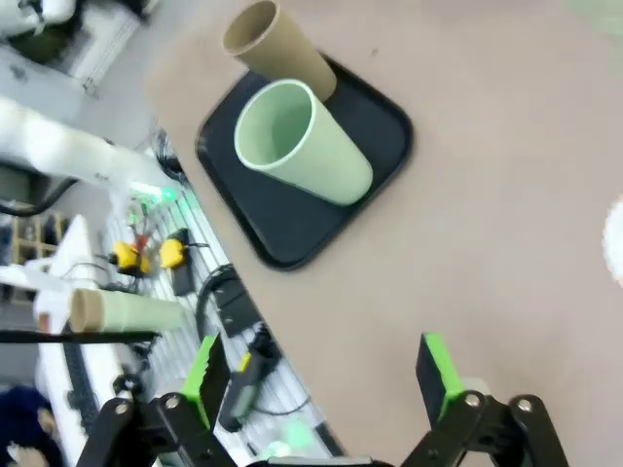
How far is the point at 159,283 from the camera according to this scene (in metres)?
0.820

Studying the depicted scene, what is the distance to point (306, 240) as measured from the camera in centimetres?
44.7

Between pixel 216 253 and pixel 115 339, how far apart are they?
0.277 m

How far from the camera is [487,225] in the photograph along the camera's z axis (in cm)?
34.1

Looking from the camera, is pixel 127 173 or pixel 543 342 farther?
pixel 127 173

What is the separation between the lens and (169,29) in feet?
8.663

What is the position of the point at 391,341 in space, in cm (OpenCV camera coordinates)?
(8.7, 10.7, 37.2)

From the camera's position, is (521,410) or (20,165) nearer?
(521,410)

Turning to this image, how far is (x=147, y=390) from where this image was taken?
2.517 ft

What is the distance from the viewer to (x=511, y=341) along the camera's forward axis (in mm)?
308

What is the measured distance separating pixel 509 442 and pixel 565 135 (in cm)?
36.0

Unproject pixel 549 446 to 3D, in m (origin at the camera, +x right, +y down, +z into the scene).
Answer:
(0.063, 0.053, 0.067)

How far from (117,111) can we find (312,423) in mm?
3296

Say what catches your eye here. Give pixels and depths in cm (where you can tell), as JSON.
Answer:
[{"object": "tray", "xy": [293, 229], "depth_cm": 46.0}, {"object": "darker brown cup", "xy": [277, 50], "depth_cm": 35.2}, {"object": "mint green cup", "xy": [303, 141]}]

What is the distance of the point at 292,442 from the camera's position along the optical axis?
55.4cm

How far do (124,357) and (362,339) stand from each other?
73.1 centimetres

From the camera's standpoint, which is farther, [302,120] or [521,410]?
[302,120]

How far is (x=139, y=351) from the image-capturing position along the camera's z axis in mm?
789
